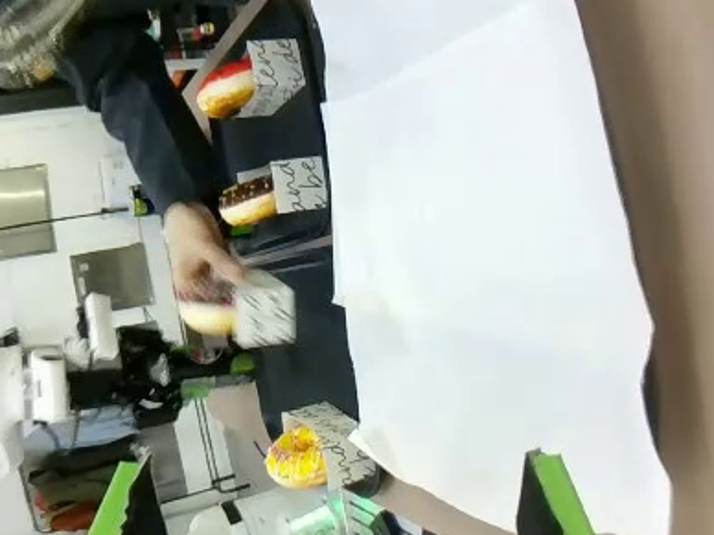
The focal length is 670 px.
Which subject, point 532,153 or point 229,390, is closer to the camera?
point 532,153

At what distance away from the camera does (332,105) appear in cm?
55.3

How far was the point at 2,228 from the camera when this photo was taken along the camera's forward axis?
3.974 meters

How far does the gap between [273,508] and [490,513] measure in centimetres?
76.9

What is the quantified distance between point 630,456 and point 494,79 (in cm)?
23.3

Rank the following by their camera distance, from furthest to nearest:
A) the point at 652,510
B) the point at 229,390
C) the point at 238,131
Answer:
1. the point at 229,390
2. the point at 238,131
3. the point at 652,510

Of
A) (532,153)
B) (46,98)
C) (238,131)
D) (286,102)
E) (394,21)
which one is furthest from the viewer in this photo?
(46,98)

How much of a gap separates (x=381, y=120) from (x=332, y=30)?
4.17 inches

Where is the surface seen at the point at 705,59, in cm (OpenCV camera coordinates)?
(16.9, -10.0, 28.1)

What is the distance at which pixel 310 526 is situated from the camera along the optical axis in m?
1.124

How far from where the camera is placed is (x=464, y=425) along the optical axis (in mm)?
465

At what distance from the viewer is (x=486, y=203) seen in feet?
1.362

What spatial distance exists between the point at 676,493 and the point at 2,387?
0.666 meters

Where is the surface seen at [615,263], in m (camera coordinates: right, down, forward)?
(0.132, -0.002, 0.324)

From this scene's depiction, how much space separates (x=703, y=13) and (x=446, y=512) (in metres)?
0.442

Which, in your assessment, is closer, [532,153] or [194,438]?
[532,153]

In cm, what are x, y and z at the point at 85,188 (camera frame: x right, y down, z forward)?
(-183.9, -54.5, 425.3)

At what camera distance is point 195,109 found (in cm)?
101.0

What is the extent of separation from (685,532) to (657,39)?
10.49 inches

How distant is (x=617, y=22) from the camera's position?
0.323 metres

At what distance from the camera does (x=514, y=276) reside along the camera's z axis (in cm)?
40.2

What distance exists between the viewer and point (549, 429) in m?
0.391

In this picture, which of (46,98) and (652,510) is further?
(46,98)
